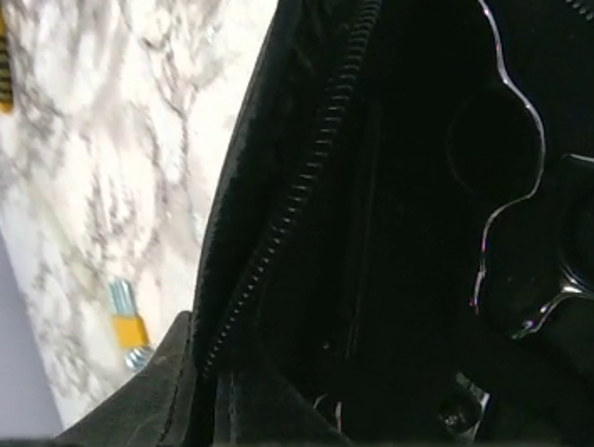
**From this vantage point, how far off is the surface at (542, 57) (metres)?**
0.132 metres.

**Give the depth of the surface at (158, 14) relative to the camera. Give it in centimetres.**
27.5 centimetres.

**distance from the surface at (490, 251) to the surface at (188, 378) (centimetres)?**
7.9 centimetres.

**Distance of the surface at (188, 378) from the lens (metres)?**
0.100 metres.

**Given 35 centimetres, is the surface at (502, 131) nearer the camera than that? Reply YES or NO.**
YES.

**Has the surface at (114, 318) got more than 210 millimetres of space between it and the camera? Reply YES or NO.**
YES.

